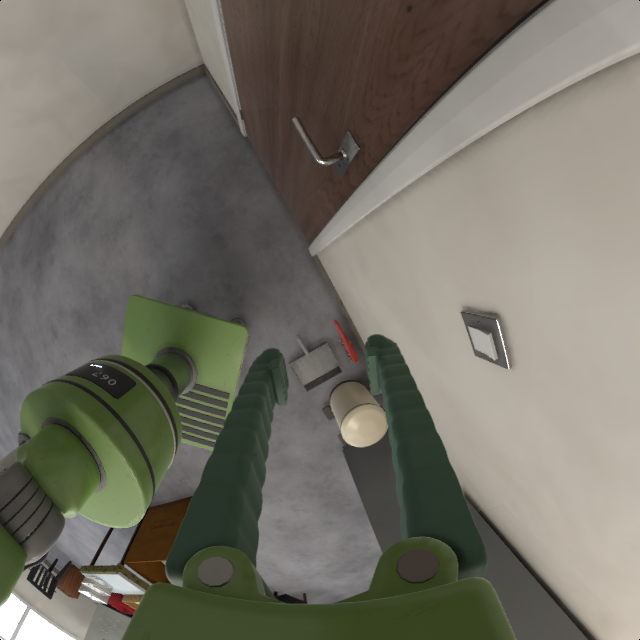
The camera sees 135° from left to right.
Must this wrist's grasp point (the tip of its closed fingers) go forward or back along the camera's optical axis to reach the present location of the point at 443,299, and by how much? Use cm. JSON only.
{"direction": "forward", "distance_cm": 20.5}

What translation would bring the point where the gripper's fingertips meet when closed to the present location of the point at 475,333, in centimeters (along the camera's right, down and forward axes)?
(22.7, -1.9, 13.1)

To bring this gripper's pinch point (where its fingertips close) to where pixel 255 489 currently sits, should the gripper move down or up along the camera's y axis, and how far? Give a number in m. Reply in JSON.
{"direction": "down", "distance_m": 0.028}

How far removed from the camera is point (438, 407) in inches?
29.95

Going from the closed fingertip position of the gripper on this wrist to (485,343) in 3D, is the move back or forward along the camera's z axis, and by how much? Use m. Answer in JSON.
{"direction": "forward", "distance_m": 0.111}

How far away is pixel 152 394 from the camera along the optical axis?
510mm

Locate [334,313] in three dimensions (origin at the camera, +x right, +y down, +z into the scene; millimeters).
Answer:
(82, -37, 1538)

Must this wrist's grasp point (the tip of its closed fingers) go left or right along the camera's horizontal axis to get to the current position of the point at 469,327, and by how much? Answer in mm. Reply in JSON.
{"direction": "right", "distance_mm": 222}

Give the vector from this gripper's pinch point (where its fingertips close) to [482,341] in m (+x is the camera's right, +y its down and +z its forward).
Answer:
(0.233, -0.008, 0.120)

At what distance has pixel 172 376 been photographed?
2.562ft

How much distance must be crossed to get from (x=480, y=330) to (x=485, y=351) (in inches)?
1.48

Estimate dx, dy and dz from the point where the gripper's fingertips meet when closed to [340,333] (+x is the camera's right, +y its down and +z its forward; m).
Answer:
(0.107, 0.035, 1.256)

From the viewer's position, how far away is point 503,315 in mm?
297

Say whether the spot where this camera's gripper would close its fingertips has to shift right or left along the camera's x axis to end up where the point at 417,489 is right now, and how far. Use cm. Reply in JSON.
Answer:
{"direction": "right", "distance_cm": 2.4}

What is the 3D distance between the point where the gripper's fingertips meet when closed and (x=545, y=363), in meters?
0.269

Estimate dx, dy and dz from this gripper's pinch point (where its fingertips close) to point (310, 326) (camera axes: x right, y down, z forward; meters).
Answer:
(-0.059, -0.003, 1.299)

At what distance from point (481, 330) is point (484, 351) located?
0.040 m

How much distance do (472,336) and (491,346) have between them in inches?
1.99

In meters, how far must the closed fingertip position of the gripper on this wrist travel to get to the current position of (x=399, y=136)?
0.306

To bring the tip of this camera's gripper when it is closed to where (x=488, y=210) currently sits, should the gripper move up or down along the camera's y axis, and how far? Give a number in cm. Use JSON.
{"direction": "up", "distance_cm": 15.6}
